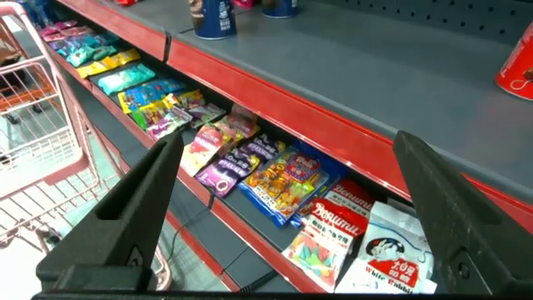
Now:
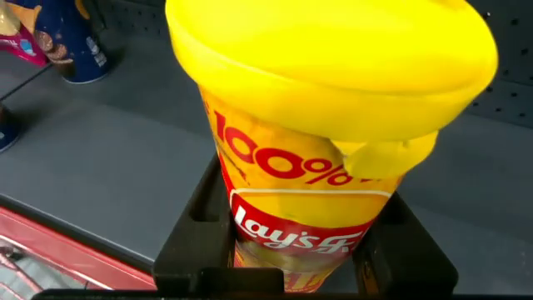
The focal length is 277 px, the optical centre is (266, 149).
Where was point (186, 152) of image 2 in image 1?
[355, 57]
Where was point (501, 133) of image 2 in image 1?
out of view
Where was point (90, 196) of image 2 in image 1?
[285, 62]
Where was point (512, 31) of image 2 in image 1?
out of view
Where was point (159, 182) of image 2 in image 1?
[335, 66]
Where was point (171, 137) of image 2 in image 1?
[343, 48]
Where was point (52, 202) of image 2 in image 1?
[259, 60]
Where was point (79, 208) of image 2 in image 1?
[278, 66]
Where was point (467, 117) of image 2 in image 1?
out of view
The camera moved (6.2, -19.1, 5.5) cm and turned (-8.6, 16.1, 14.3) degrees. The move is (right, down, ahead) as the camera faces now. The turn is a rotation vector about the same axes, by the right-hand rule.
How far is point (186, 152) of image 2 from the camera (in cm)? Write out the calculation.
In image 1: (355, 57)
Lens distortion: small
With the camera's turn undone = (355, 57) rotated by (8.6, -16.1, -14.3) degrees = (247, 2)
Shift in y = 2 - 152 = -150 px
Pixels from centre = 2 - 149 = -147 px
Depth = (focal length * move down - pixels from centre * move ahead) / shift = (277 * (-19.1) - (-147) * 5.5) / (-150) = (-5290.7 - (-808.5)) / (-150) = -4482.2 / (-150) = 29.9 cm
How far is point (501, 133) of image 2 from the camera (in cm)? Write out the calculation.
In image 1: out of view, so can't triangulate
Depth ~ 33.2 cm
